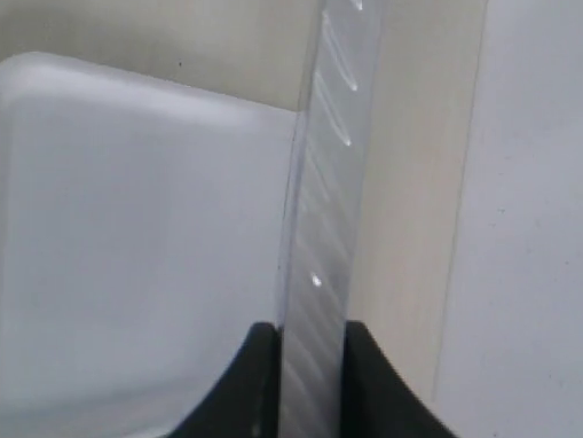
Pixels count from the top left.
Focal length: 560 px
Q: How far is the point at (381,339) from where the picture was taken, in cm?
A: The depth is 50.4 cm.
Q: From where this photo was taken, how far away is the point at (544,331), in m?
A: 0.511 m or so.
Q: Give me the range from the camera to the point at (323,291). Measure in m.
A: 0.099 m.
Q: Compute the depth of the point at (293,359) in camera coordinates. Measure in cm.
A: Looks like 9.8 cm.
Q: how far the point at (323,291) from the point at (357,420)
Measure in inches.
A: Best guess: 0.9 in.
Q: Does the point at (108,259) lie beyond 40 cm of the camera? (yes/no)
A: No.
